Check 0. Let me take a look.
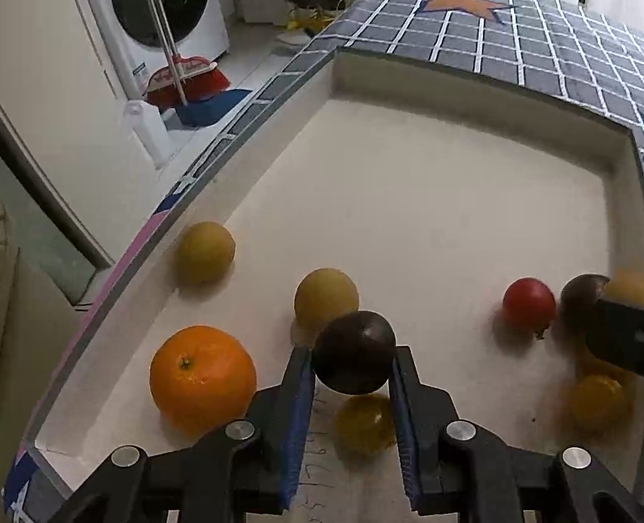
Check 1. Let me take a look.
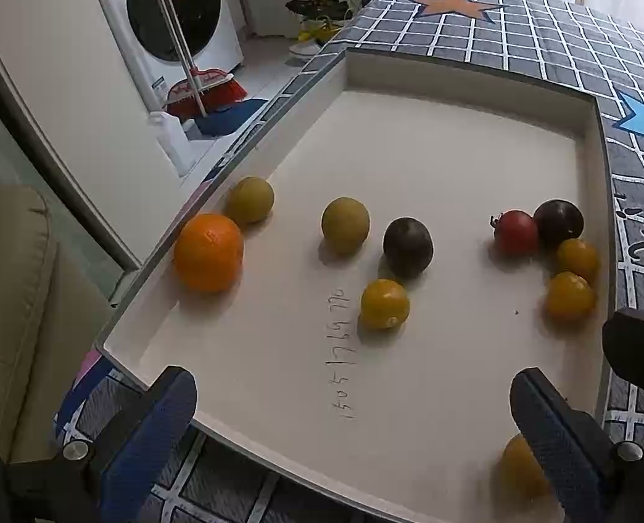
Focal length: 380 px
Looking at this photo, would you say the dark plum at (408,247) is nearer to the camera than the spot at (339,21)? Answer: Yes.
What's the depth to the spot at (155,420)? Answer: Around 8.3 cm.
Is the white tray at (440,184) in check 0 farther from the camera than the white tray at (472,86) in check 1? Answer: No.
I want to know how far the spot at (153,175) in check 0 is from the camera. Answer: Around 98.2 cm.
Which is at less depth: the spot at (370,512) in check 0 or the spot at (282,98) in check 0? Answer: The spot at (370,512) in check 0.
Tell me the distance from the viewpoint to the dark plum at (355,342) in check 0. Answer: Around 10.7 cm.
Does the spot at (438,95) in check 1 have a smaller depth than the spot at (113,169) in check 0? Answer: Yes.
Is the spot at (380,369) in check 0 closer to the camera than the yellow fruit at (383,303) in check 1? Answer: Yes.
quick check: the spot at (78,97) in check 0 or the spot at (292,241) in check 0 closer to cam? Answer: The spot at (292,241) in check 0.
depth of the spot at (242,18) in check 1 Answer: Around 173.0 cm.
